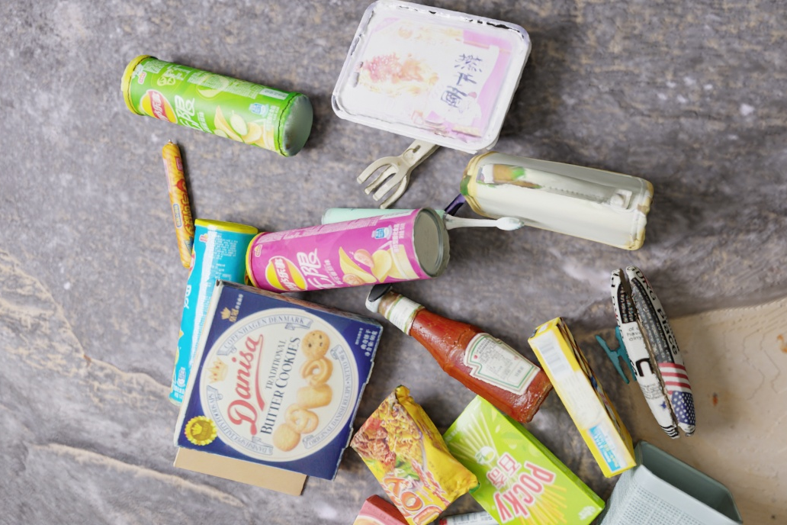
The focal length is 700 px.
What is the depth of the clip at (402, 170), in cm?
75.1
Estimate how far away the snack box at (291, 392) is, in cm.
74.7
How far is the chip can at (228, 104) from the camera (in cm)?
79.5
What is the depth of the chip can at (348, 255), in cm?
71.8
